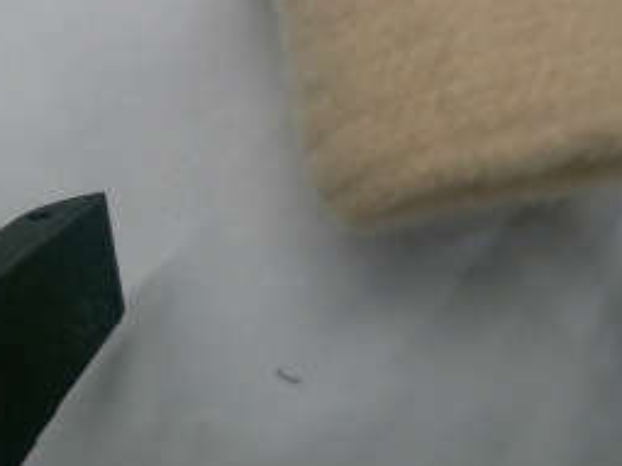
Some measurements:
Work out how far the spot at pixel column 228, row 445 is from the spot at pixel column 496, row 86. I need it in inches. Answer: ~3.1 inches.
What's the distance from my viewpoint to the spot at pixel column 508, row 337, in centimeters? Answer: ~10.5 centimeters.
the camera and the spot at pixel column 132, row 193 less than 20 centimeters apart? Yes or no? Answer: Yes.
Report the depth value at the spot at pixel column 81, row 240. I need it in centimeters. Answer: ~7.9 centimeters.
